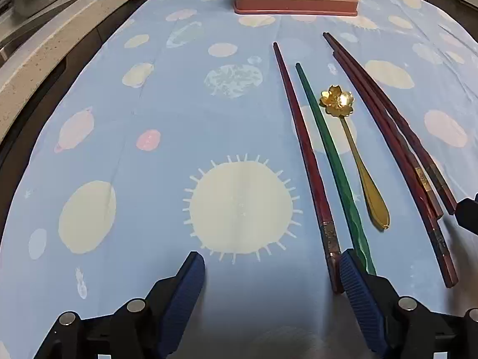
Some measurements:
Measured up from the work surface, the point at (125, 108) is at 0.0 cm.
